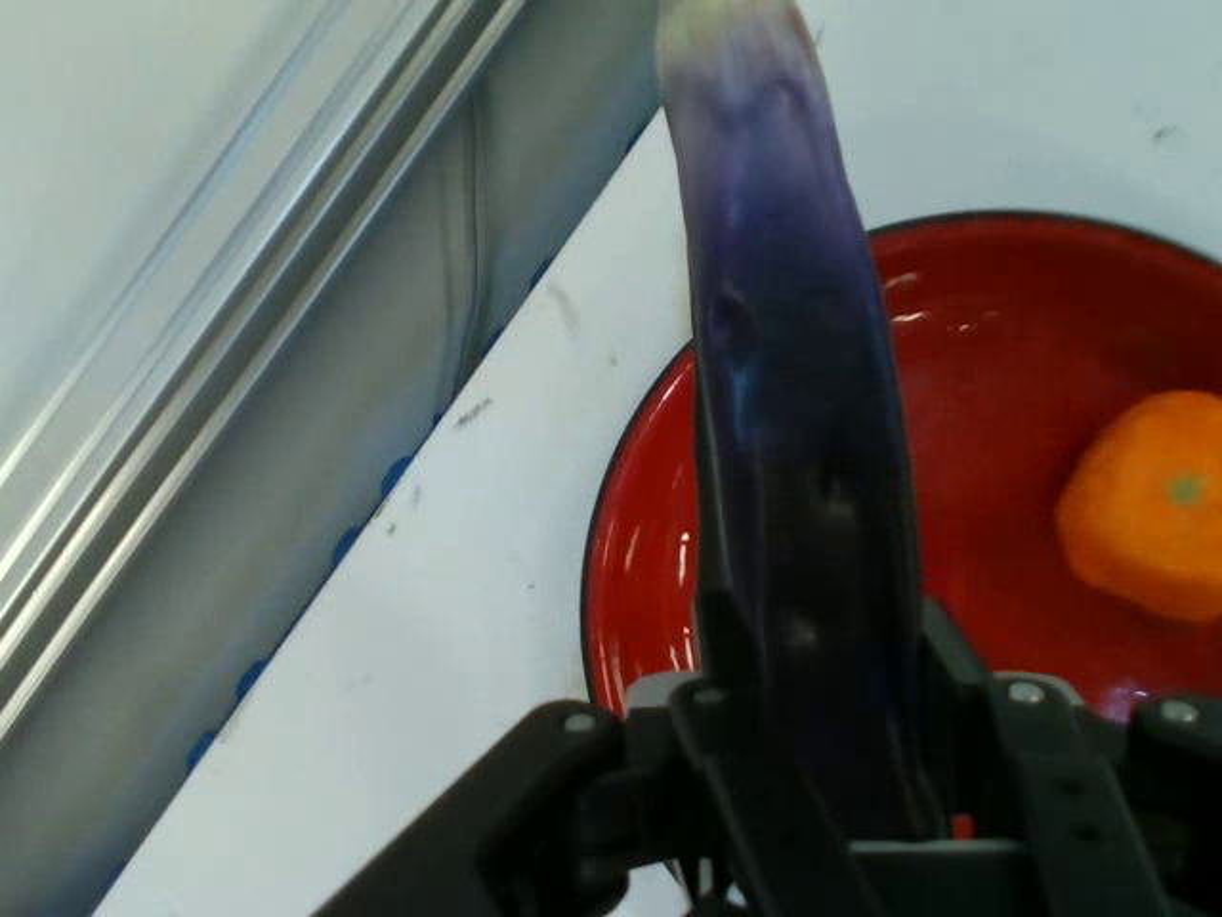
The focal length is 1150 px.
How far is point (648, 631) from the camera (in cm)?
39.9
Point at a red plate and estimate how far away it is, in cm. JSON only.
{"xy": [993, 365], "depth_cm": 38.8}
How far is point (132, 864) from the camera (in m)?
0.462
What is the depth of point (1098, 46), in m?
0.404
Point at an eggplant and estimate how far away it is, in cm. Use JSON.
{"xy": [802, 440], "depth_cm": 15.7}
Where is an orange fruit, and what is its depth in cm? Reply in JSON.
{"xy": [1150, 505], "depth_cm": 31.8}
